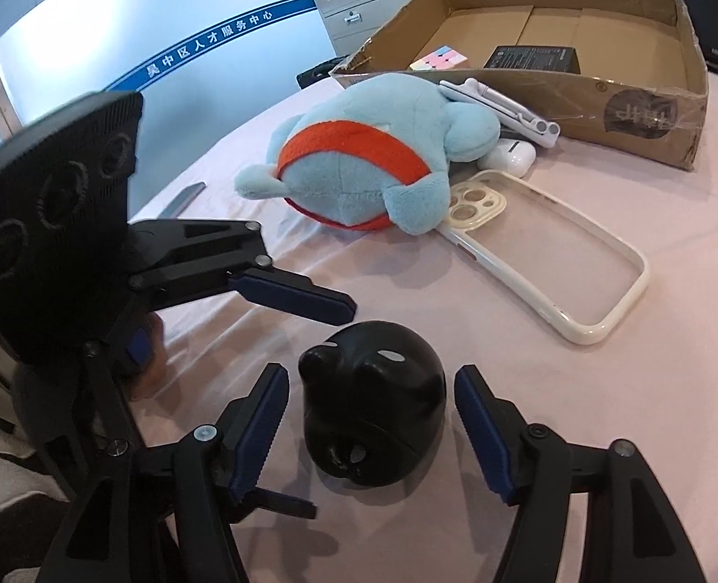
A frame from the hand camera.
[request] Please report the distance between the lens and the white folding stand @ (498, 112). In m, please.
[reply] Close to 0.211 meters.
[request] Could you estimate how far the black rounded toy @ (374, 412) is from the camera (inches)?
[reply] Its depth is about 4.1 inches.
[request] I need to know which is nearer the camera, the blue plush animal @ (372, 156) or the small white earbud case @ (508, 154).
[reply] I'd say the blue plush animal.
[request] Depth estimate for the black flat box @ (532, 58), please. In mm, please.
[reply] About 233 millimeters.
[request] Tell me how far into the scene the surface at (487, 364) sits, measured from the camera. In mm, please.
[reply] Roughly 144 millimeters.
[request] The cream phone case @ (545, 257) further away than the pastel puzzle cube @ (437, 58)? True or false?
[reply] false
